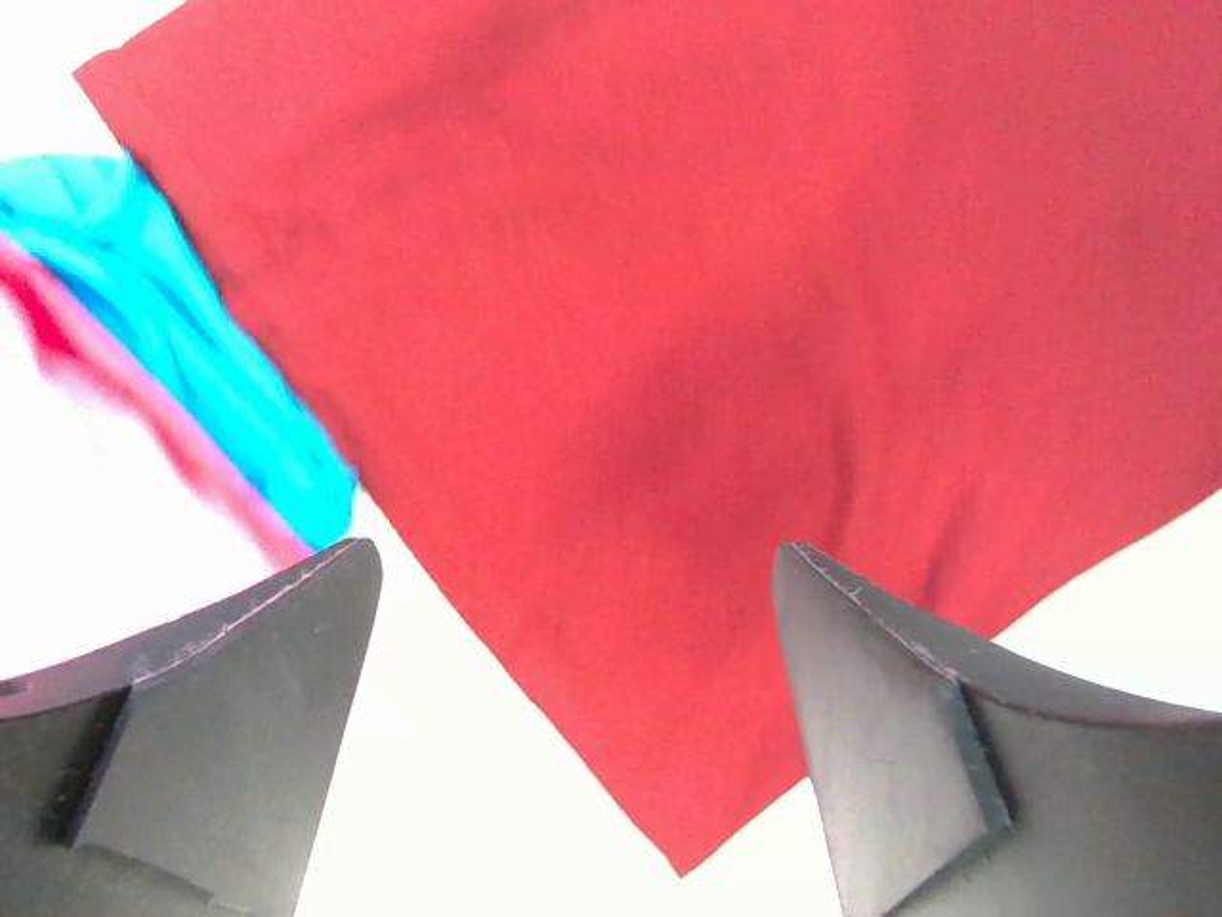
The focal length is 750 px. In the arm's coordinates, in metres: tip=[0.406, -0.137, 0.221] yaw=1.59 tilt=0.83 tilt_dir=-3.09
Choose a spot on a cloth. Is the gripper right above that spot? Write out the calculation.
Cloth: pixel (715, 281)
Where the gripper would land: (609, 483)
Gap right in the image ≈ 0.048 m
Gap up in the image ≈ 0.092 m
Image right, in the arm's axes = (cos(yaw), sin(yaw)) = (cos(1.59), sin(1.59)) = (-0.019, 1.000)
Image up, in the arm's axes = (-sin(yaw), cos(yaw)) = (-1.000, -0.019)
Move = gap right × image right + gap up × image up = 0.048 × (-0.019, 1.000) + 0.092 × (-1.000, -0.019) = (-0.093, 0.046) m
Goal = tip + move = (0.406, -0.137) + (-0.093, 0.046) = (0.313, -0.091) m
Length of the move = √((-0.093)² + 0.046²) = 0.104 m
Lined up (within 0.02 m)? 0.104 ≥ 0.02, so no
